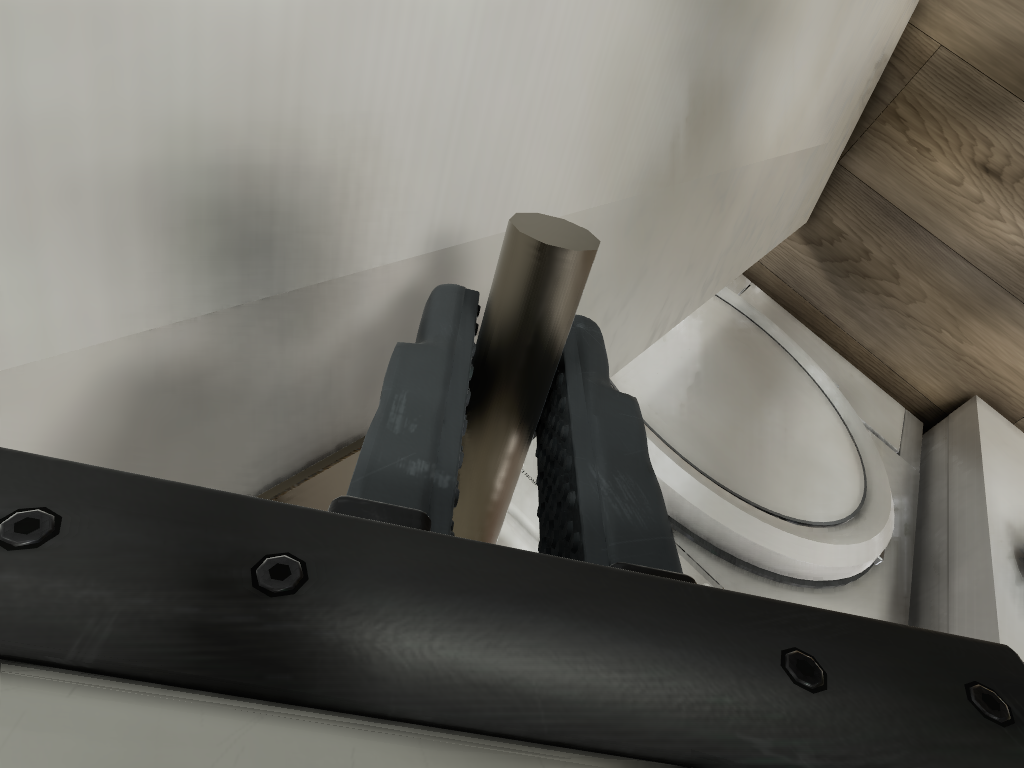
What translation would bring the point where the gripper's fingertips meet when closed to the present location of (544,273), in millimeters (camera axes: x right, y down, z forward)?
(6, -8, -40)

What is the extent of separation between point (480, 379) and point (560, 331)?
0.060 feet

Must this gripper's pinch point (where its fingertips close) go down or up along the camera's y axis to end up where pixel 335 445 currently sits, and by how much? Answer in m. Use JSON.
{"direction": "down", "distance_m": 0.029}

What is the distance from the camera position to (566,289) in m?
0.115

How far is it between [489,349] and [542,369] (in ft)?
0.035

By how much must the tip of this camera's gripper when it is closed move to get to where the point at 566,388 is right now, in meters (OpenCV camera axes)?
(0.011, 0.012, -0.030)

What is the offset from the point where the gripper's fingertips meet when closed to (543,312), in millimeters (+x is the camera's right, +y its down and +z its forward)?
(6, -2, -36)

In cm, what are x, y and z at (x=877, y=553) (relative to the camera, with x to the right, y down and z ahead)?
(36.7, 17.0, 66.1)

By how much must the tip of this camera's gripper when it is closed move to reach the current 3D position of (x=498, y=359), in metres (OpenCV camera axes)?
(-0.002, 0.006, -0.030)

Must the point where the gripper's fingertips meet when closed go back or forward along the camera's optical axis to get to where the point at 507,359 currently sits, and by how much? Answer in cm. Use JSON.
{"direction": "back", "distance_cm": 3.1}

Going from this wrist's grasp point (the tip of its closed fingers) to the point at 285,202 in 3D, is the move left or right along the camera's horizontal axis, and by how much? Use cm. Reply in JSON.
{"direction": "left", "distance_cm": 4.6}

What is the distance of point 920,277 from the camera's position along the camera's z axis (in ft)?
3.369

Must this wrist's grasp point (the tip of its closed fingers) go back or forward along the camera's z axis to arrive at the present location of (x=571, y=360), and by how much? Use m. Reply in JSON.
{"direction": "back", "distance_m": 0.022}

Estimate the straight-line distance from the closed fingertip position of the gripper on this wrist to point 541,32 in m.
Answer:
0.093

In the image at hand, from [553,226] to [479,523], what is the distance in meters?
0.065

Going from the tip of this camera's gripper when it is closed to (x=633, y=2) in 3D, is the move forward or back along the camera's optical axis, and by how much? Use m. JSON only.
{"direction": "forward", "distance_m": 0.067}

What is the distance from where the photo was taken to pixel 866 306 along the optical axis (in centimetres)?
108.0

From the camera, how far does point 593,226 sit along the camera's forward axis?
0.946 ft

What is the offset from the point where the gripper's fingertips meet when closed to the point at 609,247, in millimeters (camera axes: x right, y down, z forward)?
(48, -55, 167)

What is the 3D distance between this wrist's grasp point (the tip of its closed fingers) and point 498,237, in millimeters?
78
